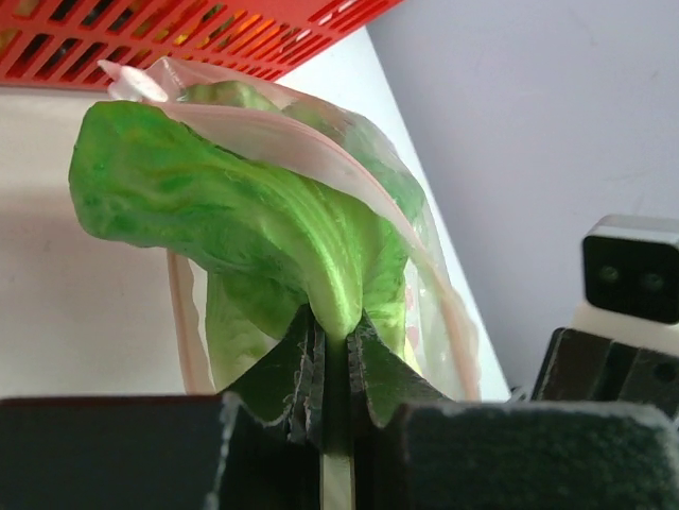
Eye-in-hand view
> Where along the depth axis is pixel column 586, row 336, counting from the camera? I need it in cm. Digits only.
20.1
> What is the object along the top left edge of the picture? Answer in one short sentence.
It is a red basket with slotted sides.
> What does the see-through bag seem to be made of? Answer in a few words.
Clear, flexible plastic
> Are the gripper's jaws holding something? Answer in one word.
Yes
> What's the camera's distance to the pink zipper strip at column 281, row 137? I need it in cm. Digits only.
12.7
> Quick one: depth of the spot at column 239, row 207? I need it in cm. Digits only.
12.2
